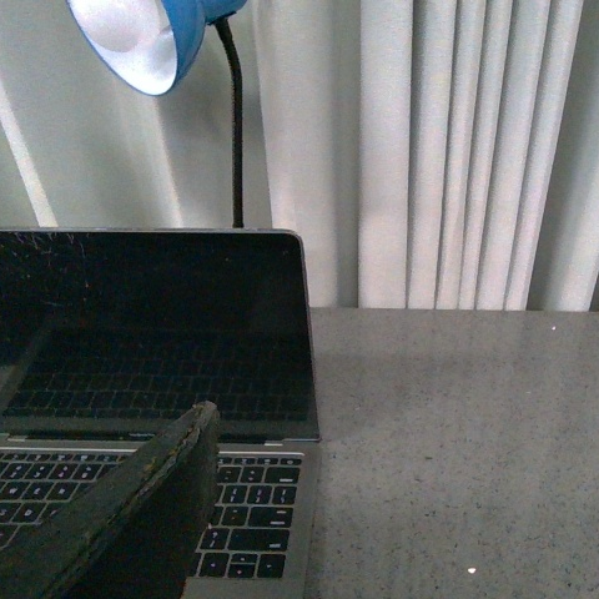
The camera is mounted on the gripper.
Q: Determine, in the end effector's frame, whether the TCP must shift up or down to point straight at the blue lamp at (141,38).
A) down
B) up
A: B) up
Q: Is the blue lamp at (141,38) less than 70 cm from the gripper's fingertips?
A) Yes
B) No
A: A) Yes
